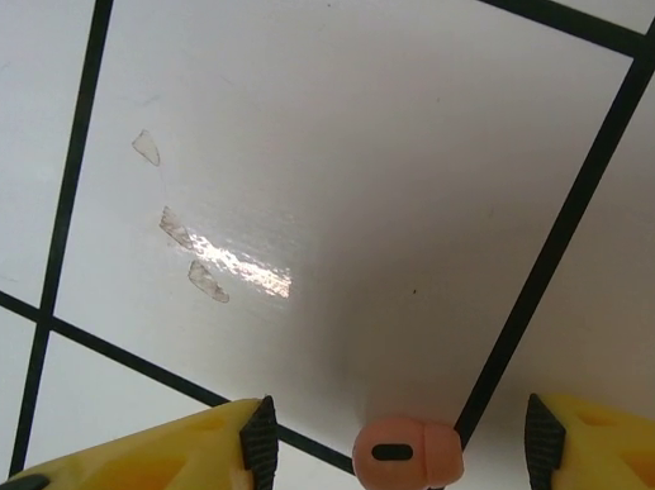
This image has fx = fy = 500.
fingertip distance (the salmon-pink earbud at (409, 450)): 0.8 cm
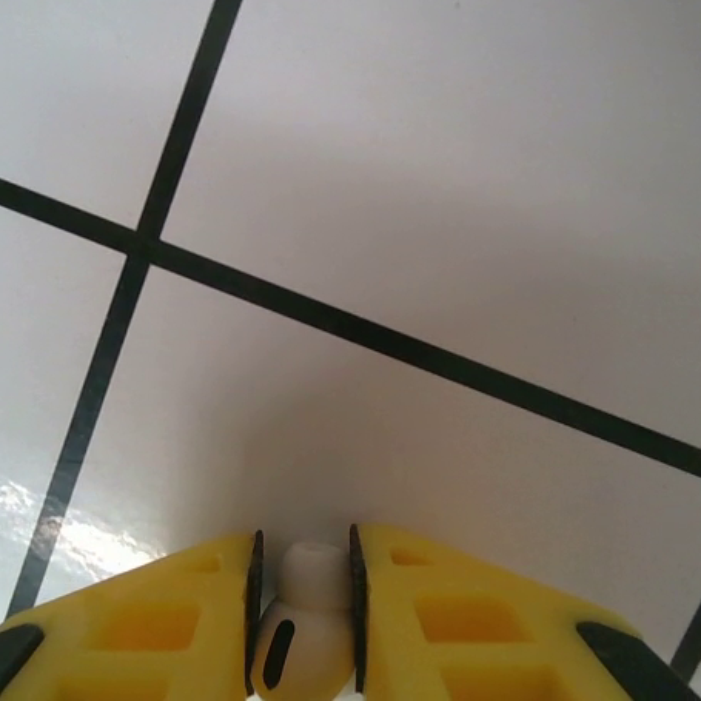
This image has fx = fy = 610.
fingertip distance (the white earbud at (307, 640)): 1.1 cm
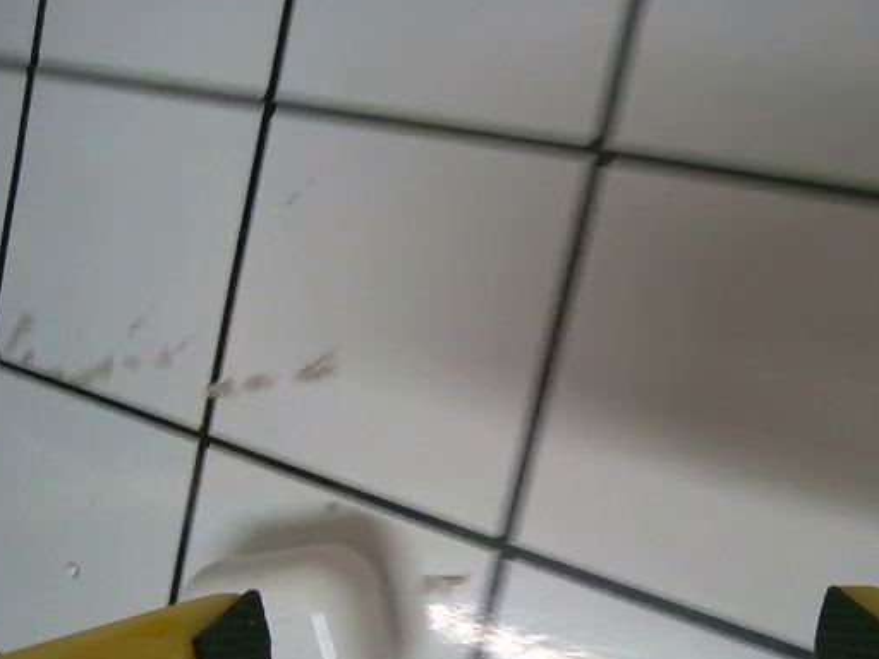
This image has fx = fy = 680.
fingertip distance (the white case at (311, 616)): 11.7 cm
